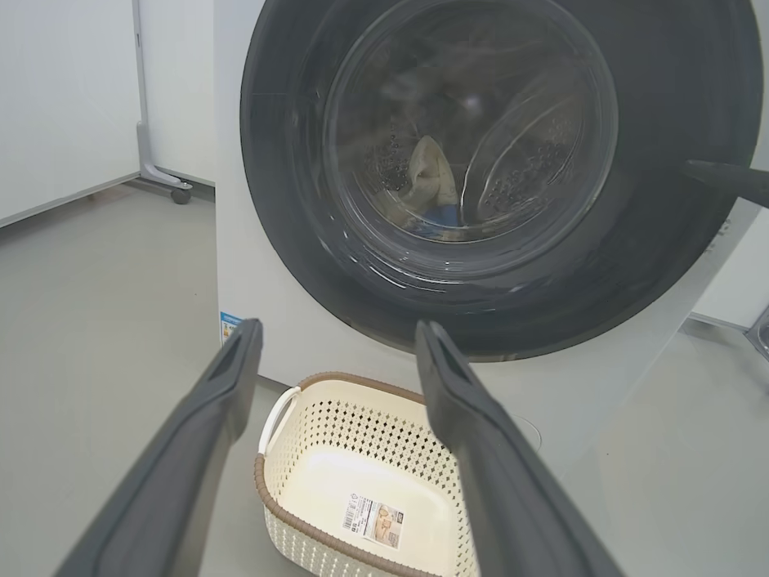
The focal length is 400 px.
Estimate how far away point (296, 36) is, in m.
0.408
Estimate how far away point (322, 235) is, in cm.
50.9
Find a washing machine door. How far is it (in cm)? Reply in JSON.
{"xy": [280, 194], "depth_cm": 49.2}
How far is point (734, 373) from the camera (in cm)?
94.6
